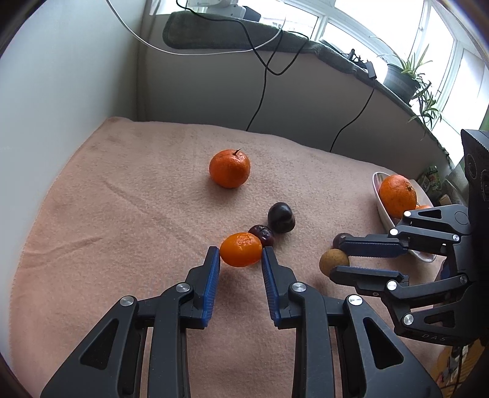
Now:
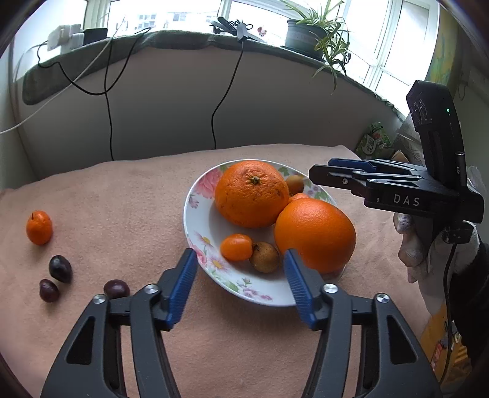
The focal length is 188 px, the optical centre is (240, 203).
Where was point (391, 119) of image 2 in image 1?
[443, 166]
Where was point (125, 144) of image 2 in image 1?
[263, 125]
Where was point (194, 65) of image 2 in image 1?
[340, 84]
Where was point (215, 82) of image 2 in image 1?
[348, 104]
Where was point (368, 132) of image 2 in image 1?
[425, 173]
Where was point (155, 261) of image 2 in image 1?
[356, 225]
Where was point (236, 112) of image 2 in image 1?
[352, 131]
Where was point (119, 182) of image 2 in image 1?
[305, 158]
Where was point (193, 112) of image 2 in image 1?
[326, 121]
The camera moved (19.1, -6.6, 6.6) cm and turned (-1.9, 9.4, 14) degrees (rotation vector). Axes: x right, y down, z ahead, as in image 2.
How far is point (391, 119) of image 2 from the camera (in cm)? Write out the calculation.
Match in image 1: (443, 166)
Lens distortion: too large to triangulate
Depth: about 66.5 cm
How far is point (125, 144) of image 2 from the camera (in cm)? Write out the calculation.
Match in image 1: (263, 125)
Lens distortion: too large to triangulate
Depth: about 33.8 cm
